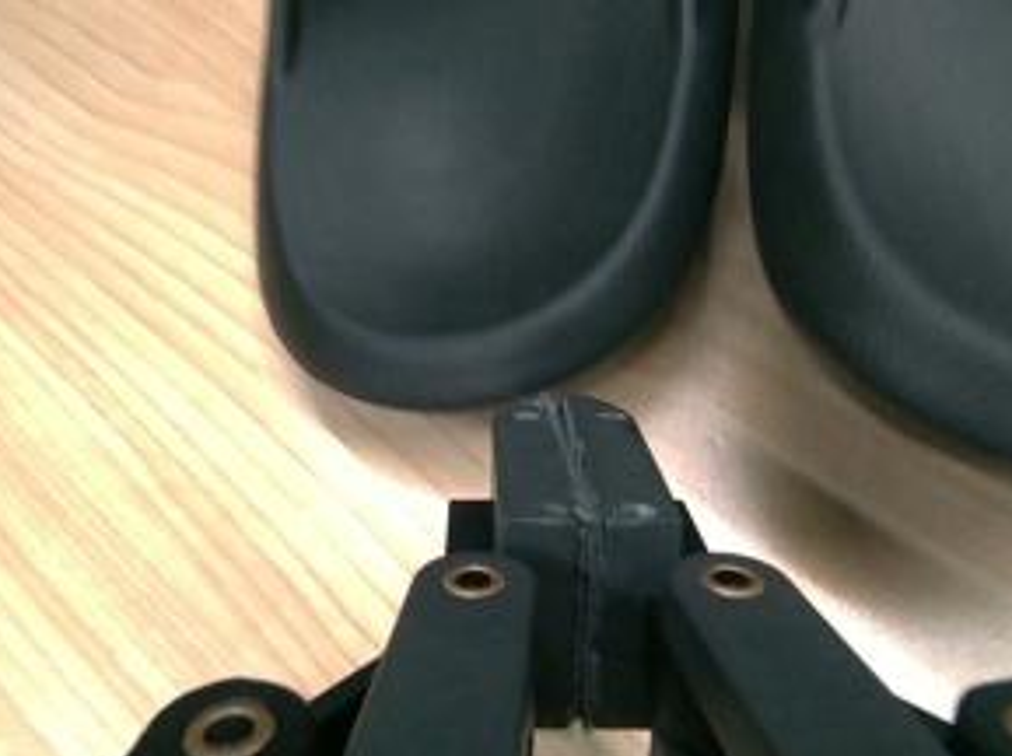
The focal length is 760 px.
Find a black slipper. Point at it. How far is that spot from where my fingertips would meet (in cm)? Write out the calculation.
Where the fingertips would meet: pixel (555, 463), depth ≈ 11.2 cm
Black slipper: pixel (495, 131), depth ≈ 15.0 cm
Forward = object depth - fingertip depth = 15.0 - 11.2 = 3.8 cm
Right of the fingertips ≈ -0.9 cm
Down from the fingertips ≈ -6.3 cm
Total distance = √(forward² + right² + down²) = √(3.8² + (-0.9)² + (-6.3)²) = 7.4 cm
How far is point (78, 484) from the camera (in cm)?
15.2
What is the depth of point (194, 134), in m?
0.194
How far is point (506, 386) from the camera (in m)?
0.123
